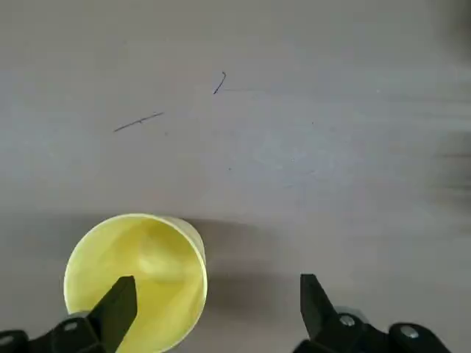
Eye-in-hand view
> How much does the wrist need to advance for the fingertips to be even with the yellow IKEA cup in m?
Around 0.071 m
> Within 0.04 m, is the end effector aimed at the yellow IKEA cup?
No
